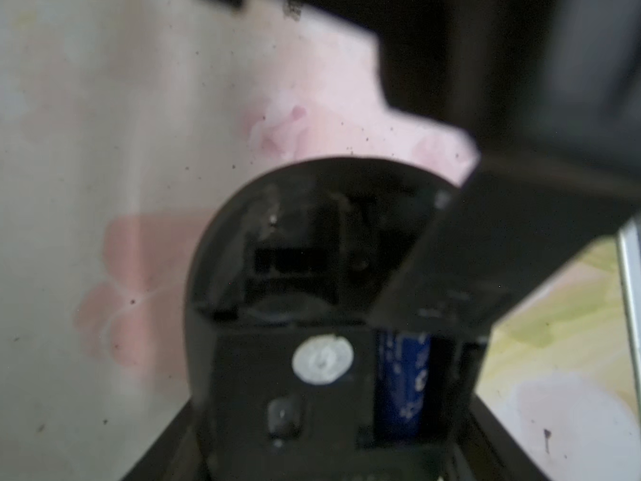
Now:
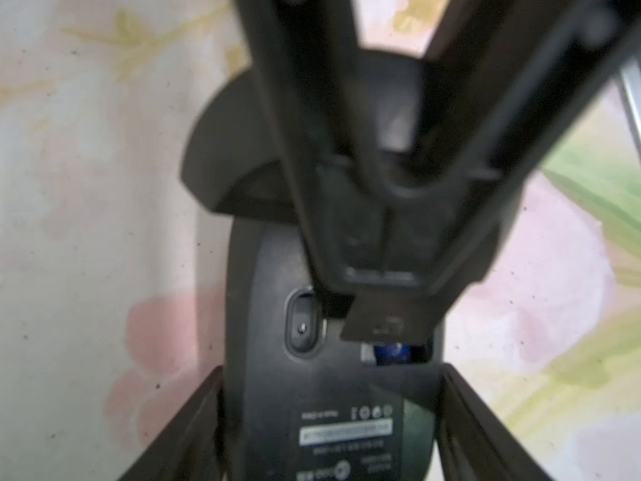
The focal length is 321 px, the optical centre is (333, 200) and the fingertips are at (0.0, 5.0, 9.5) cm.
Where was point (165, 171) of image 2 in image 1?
[158, 89]
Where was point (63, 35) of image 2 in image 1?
out of view
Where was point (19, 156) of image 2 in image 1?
out of view
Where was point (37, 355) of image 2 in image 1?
[3, 257]
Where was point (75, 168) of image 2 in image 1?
[60, 70]
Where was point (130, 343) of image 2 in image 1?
[107, 257]
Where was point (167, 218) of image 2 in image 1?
[158, 138]
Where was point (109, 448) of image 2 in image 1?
[77, 357]
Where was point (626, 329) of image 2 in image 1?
[573, 300]
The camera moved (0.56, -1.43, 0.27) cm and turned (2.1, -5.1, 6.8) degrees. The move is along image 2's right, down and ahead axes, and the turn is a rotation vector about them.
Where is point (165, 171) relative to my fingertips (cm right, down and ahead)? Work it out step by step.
Match in image 1: (158, 89)
Lens distortion: small, but non-square pixels can throw off triangulation
Depth by eye ≈ 10.9 cm
Right of the camera = (x - centre x) * depth / focal length = (165 - 333) * 10.9 / 321 = -5.7 cm
Down from the camera = (y - centre y) * depth / focal length = (171 - 200) * 10.9 / 321 = -1.0 cm
From the fingertips = (right, down, depth) - fingertips = (-5.7, -1.0, 10.9) - (0.0, 5.0, 9.5) = (-5.7, -6.0, 1.4) cm
Is that point where the fingertips would close? no
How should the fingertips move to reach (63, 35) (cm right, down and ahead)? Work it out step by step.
Match in image 1: out of view, so can't triangulate
Depth by eye ≈ 11.4 cm
Right of the camera ≈ -9.6 cm
Down from the camera ≈ -5.5 cm
From the fingertips = (right, down, depth) - fingertips = (-9.6, -5.5, 11.4) - (0.0, 5.0, 9.5) = (-9.6, -10.5, 1.9) cm
Is that point where the fingertips would close? no
